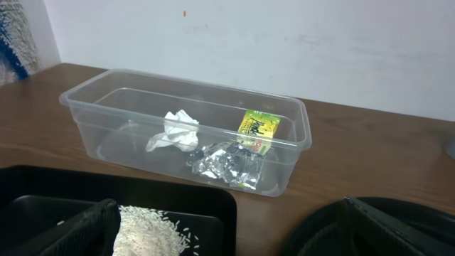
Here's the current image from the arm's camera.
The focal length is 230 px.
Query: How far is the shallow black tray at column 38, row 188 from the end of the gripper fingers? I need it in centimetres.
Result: ~28.9 cm
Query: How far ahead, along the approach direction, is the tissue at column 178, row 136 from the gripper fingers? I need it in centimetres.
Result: ~18.0 cm
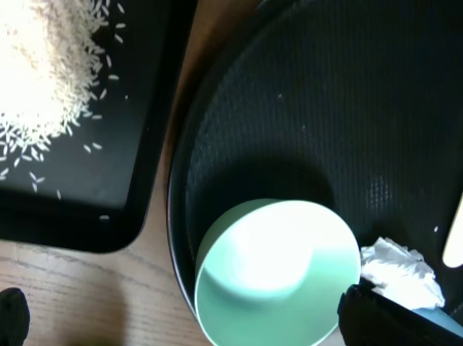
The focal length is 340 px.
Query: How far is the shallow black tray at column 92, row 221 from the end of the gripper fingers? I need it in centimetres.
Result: ~15.5 cm
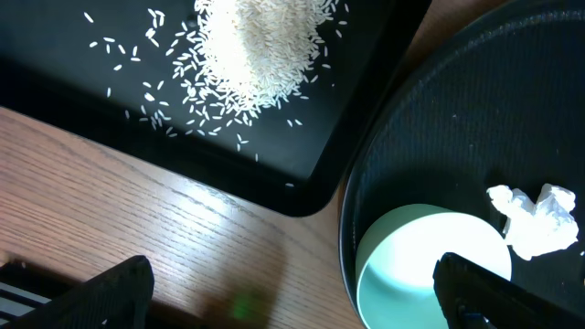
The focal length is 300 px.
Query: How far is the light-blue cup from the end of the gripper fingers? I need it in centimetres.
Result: ~19.5 cm
